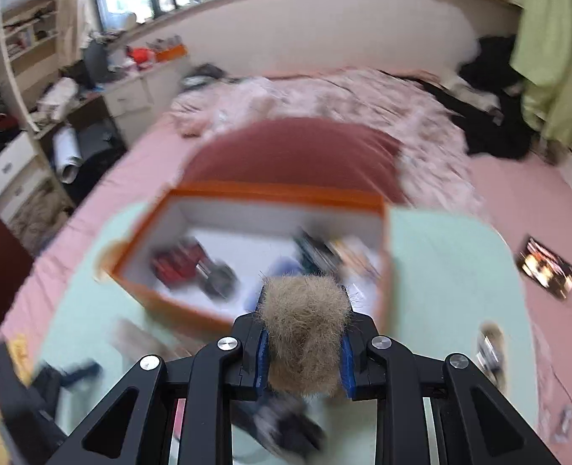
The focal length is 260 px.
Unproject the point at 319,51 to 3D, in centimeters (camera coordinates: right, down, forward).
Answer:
(15.9, -91.9, 108.1)

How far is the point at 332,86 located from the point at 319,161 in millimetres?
746

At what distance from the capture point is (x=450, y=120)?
0.72m

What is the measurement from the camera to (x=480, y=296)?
0.20 m

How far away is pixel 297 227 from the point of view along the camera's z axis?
27.2 centimetres

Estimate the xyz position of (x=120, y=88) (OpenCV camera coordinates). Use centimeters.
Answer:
(-92.5, -77.7, 104.4)

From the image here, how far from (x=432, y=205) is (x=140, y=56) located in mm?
1489

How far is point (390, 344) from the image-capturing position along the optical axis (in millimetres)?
73

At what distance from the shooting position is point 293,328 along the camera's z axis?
88 millimetres

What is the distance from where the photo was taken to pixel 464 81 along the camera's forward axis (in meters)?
0.82

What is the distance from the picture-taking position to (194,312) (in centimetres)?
17.0

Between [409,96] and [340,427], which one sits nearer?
[340,427]

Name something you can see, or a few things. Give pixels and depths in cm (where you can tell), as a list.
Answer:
- pink bed (534, 208)
- dark picture card (548, 268)
- orange box (176, 304): 17.6 cm
- brown fluffy ball (305, 325): 8.8 cm

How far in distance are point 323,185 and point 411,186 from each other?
0.29 m

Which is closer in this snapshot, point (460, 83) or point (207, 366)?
point (207, 366)

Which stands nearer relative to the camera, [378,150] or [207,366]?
[207,366]

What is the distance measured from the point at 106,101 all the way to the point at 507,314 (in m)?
1.80

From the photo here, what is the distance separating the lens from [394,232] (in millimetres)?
272
